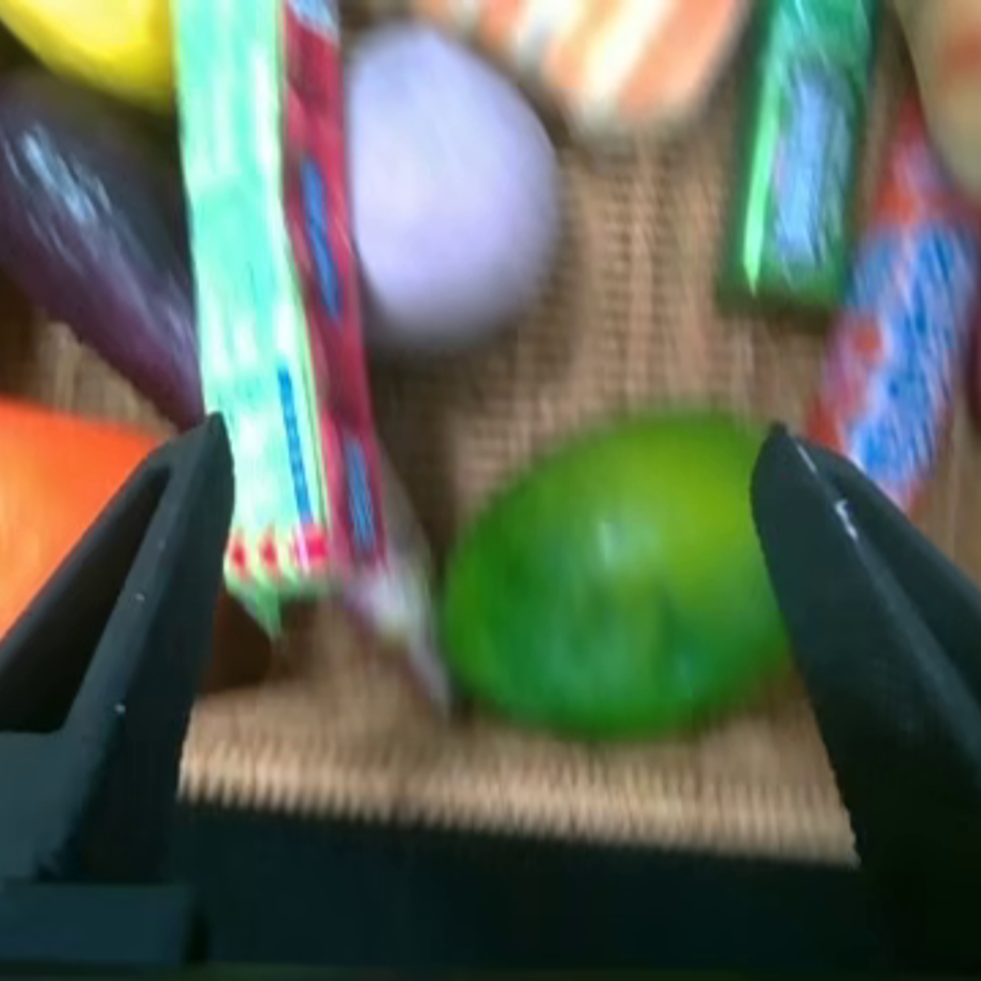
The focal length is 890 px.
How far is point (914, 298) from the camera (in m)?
0.198
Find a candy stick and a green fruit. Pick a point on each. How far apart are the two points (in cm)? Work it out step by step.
Candy stick: at (262, 301), depth ≈ 16.1 cm
Green fruit: at (619, 570), depth ≈ 16.6 cm
Offset in the image plane ≈ 8.2 cm
Depth offset = 16.6 - 16.1 = 0.5 cm
Straight-line distance = sqrt(offset in the image plane^2 + depth offset^2) = sqrt(8.2^2 + 0.5^2) = 8.2 cm
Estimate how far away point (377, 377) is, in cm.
22.4
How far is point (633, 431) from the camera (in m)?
0.180
